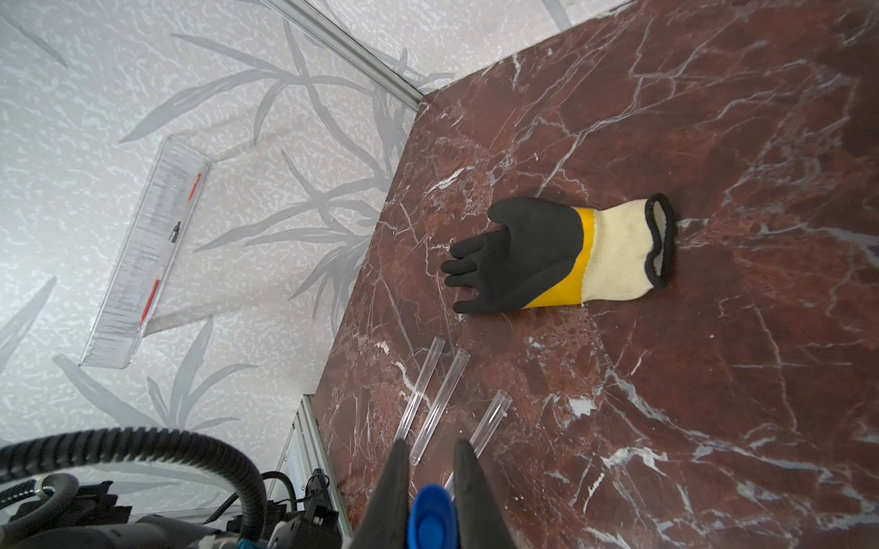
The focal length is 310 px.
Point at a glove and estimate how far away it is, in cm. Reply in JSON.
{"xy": [566, 256], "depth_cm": 27.8}
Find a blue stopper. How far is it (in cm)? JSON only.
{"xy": [431, 530], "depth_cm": 7.6}
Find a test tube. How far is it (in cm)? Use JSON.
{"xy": [437, 344], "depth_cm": 40.4}
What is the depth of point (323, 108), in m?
0.647
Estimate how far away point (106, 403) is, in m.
0.583
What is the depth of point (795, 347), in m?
0.171
